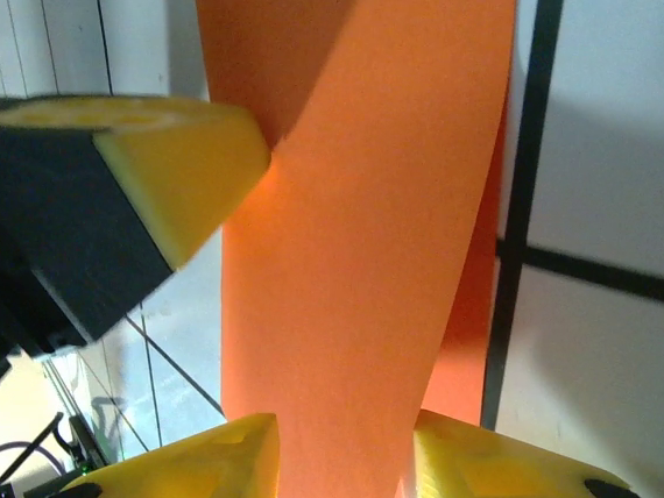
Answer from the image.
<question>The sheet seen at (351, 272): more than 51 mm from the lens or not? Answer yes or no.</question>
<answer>yes</answer>
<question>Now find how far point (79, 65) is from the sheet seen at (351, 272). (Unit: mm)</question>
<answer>approximately 213 mm</answer>
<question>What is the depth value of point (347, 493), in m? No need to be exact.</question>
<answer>approximately 0.13 m</answer>
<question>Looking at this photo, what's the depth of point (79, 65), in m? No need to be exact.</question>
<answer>approximately 0.24 m</answer>
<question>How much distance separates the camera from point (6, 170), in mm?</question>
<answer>approximately 94 mm</answer>
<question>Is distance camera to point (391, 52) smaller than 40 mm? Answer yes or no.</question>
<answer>no</answer>
